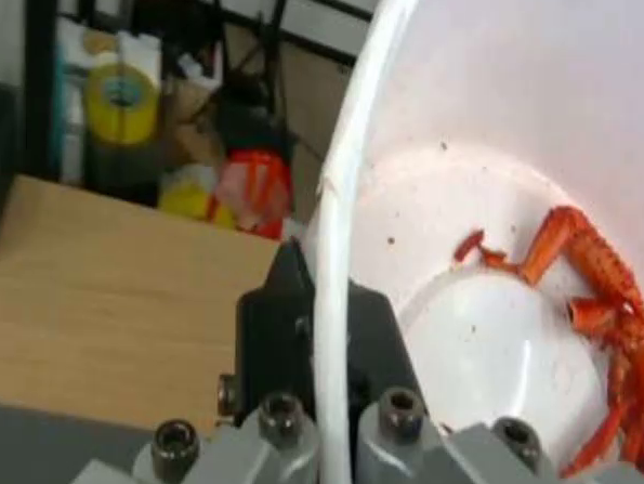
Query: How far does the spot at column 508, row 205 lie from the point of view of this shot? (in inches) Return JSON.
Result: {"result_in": 9.2}
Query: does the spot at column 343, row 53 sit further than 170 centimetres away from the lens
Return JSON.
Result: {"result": true}
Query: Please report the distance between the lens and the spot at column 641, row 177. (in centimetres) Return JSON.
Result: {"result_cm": 23.5}
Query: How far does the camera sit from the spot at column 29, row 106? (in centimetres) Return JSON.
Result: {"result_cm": 71.2}
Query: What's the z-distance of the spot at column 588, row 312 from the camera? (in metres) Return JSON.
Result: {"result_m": 0.228}
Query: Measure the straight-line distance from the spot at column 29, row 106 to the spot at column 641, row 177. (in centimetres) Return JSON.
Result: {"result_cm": 73.7}
